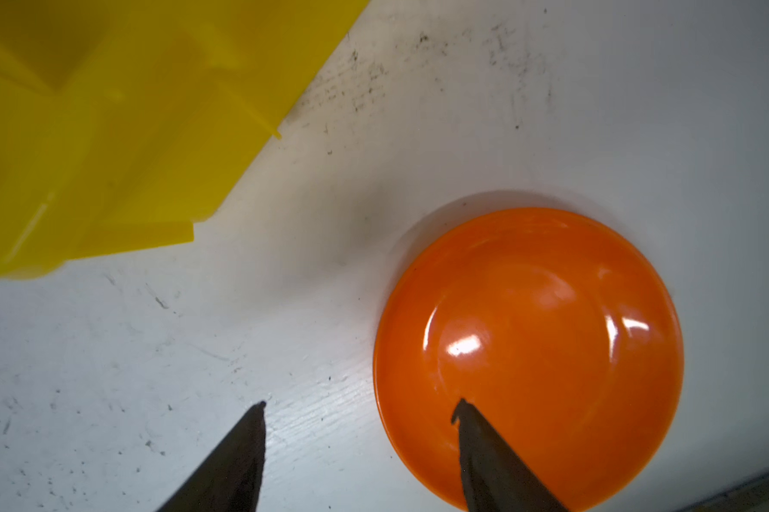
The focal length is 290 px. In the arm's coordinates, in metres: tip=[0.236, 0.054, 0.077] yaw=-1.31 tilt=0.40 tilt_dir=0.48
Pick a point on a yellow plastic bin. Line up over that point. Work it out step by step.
Yellow plastic bin: pixel (120, 104)
Where the gripper would land: (370, 351)
Gap right in the picture ≈ -0.049 m
Gap up in the picture ≈ 0.083 m
Picture right, in the arm's axes = (cos(yaw), sin(yaw)) = (cos(-1.31), sin(-1.31)) = (0.258, -0.966)
Picture up, in the arm's axes = (-sin(yaw), cos(yaw)) = (0.966, 0.258)
Move = gap right × picture right + gap up × picture up = -0.049 × (0.258, -0.966) + 0.083 × (0.966, 0.258) = (0.068, 0.069) m
Target = tip + move = (0.236, 0.054) + (0.068, 0.069) = (0.304, 0.123) m
Length of the move = √(0.068² + 0.069²) = 0.097 m
Lined up to begin with (within 0.02 m)? 0.097 ≥ 0.02, so no
